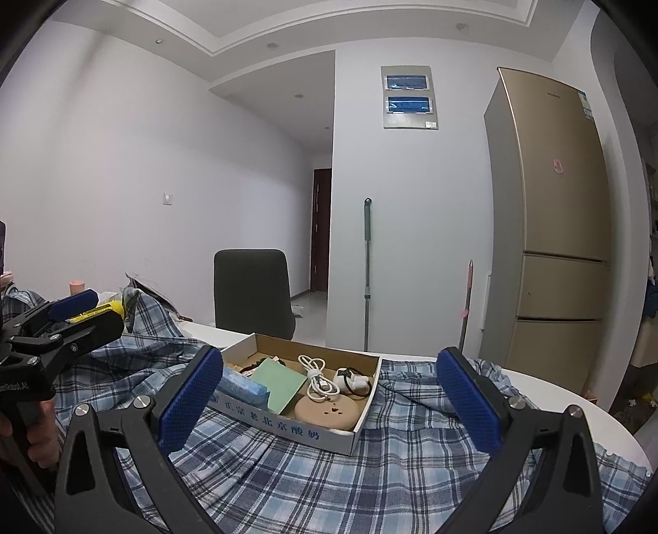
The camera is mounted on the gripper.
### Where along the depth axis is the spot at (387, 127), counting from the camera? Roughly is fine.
Its depth is about 1297mm.

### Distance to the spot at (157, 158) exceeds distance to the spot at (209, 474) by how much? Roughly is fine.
Depth difference is 1294mm.

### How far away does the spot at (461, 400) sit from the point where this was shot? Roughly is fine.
Roughly 83mm.

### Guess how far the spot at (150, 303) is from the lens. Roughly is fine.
Around 375mm.

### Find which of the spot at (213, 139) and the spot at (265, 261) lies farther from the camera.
It would be the spot at (213, 139).

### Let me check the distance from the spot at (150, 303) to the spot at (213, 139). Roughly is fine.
Best guess: 2241mm.

